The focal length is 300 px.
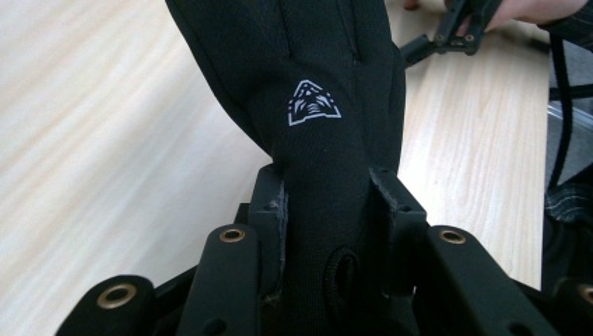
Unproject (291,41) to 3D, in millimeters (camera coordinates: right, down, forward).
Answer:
(-2, -46, 109)

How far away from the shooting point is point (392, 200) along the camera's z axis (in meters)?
0.081

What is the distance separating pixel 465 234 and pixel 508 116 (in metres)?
0.280

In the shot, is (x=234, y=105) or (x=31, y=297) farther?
(x=31, y=297)

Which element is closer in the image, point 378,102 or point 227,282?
point 227,282

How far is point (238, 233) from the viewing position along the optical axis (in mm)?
72

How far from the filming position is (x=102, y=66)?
238 mm

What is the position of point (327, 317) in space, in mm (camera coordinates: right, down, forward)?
(8, 39, 78)

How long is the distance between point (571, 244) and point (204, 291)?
43.9cm

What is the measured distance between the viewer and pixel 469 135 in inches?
10.75

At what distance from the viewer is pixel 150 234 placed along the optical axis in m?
0.195

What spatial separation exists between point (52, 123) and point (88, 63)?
0.187 feet

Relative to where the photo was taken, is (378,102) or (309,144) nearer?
(309,144)

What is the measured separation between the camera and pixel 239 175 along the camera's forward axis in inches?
8.71

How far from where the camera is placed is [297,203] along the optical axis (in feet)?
0.292

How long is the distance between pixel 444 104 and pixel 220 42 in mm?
244

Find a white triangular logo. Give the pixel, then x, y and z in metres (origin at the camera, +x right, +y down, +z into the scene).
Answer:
(315, 102), at (0.006, -0.021, 0.098)

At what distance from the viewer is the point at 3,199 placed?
0.188 metres
